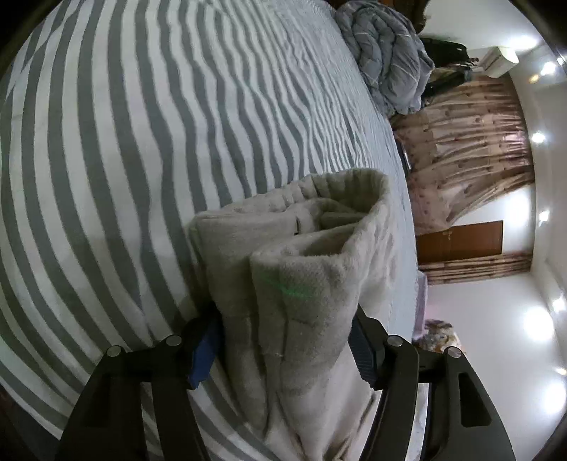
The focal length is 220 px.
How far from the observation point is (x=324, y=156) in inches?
7.33

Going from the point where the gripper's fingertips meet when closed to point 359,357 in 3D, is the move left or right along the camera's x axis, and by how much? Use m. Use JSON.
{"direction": "right", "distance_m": 0.033}

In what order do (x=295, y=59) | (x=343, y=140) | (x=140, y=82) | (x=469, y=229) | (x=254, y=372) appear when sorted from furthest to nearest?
(x=469, y=229), (x=343, y=140), (x=295, y=59), (x=254, y=372), (x=140, y=82)

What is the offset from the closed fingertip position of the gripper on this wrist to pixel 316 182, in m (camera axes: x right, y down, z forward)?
(0.023, -0.074, 0.014)

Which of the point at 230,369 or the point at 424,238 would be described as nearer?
the point at 230,369

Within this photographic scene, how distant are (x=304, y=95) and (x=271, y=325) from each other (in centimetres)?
19.0

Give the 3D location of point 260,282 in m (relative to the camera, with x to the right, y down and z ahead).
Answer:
(-0.009, 0.016, 0.081)

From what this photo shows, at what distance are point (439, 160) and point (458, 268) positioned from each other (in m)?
1.80

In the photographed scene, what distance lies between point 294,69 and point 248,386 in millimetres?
250

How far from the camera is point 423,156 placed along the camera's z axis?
101.46 inches

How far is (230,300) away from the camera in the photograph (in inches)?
3.52

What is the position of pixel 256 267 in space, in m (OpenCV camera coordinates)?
(-0.011, 0.011, 0.081)

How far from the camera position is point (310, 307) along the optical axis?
0.245ft

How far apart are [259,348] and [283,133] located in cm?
13.1

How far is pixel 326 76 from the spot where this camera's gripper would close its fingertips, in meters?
0.28

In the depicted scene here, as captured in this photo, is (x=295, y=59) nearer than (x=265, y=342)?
No

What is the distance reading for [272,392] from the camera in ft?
0.30

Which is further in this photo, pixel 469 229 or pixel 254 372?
pixel 469 229

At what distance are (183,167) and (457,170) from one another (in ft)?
11.76

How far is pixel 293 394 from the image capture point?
8.5 cm

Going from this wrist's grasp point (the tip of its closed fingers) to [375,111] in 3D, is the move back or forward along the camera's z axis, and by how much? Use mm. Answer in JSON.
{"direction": "forward", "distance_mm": 434}

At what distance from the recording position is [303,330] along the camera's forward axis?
0.08 metres

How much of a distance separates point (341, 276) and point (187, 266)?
60 mm

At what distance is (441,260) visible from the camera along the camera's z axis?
3.01 metres

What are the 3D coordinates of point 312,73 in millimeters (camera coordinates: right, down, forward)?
(32, -190, 195)

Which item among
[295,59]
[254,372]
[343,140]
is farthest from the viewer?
[343,140]

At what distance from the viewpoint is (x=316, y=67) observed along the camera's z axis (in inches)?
8.34
